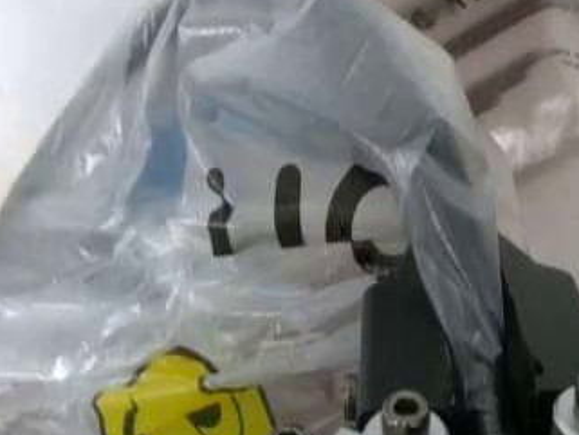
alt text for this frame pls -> Close-up of a crinkled translucent plastic bag with black lettering and a yellow cartoon print, next to dark gripper parts.
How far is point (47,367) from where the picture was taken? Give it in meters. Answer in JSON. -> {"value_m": 0.173}
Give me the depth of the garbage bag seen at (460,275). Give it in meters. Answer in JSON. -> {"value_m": 0.110}
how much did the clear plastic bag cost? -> can't tell from a photo
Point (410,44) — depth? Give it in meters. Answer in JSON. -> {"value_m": 0.126}
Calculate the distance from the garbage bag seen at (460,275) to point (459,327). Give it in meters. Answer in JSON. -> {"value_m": 0.008}
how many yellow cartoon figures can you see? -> There's one, partly cut off at the bottom edge.
